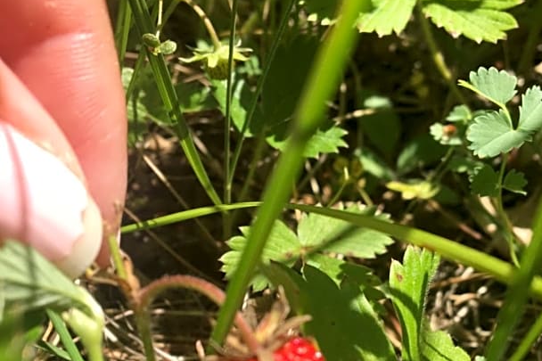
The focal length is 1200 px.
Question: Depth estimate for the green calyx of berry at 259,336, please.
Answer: Around 123 millimetres

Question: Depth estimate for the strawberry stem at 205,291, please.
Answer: Around 123 millimetres

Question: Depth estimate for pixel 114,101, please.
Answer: Around 176 millimetres

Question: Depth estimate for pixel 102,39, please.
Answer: Around 175 millimetres

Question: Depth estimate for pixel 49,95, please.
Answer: Around 172 millimetres

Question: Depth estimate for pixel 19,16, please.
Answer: Around 169 millimetres

